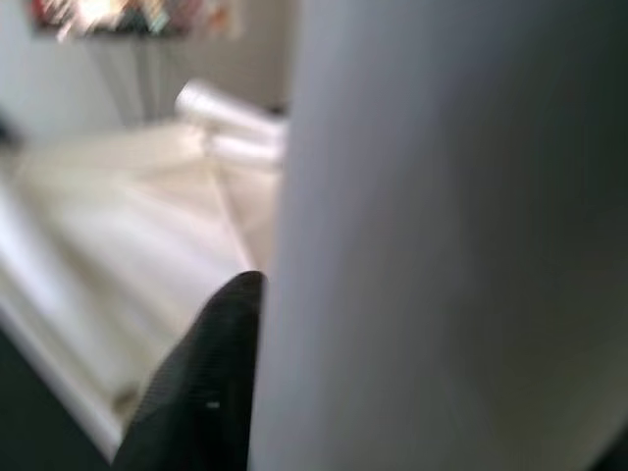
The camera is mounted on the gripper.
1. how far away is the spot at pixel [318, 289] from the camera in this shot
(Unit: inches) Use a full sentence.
The camera sees the spot at pixel [318, 289] at a depth of 1.7 inches.
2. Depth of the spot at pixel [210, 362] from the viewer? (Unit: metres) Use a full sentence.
In this image, the depth of the spot at pixel [210, 362] is roughly 0.063 metres.
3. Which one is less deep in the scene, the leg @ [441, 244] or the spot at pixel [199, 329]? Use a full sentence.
Between the leg @ [441, 244] and the spot at pixel [199, 329], the one that comes first in depth is the leg @ [441, 244].
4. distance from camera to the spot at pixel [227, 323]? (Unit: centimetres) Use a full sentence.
The estimated depth of the spot at pixel [227, 323] from the camera is 6.5 centimetres.
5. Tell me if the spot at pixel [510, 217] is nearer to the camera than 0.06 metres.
yep
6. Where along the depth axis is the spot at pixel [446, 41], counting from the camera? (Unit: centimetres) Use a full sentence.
Along the camera's viewing axis, the spot at pixel [446, 41] is 3.8 centimetres out.
